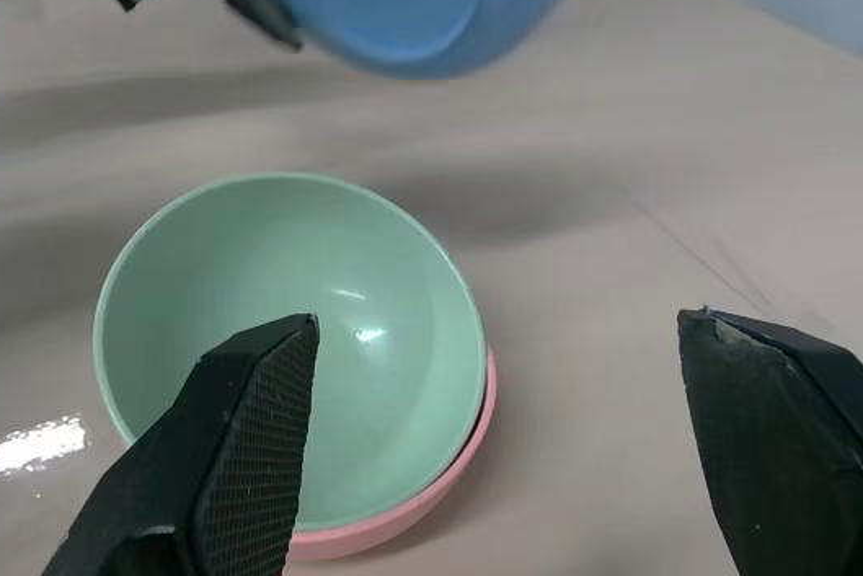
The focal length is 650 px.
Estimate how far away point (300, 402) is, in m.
0.094
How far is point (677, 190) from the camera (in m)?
0.440
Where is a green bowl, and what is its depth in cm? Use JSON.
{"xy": [243, 253], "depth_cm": 25.3}
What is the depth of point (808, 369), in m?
0.071
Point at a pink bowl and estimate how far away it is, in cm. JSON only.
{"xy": [330, 544], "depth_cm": 18.9}
